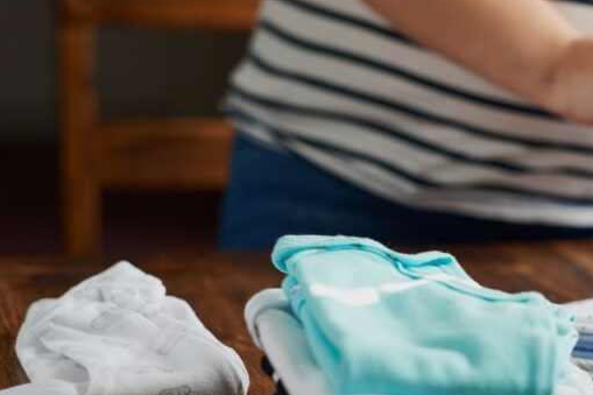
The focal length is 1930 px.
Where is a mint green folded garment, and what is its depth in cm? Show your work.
Position in the image: (419, 324)
Opposite edges: (283, 283), (565, 369)
Apparent size = sqrt((565 - 283)**2 + (369 - 283)**2) = 295 px
Real size ~ 14.2 cm
Depth = focal length * real size / apparent size = 1930 * 14.2 / 295 = 92.9 cm
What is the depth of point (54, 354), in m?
1.09
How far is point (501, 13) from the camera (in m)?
1.32
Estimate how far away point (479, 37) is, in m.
1.33
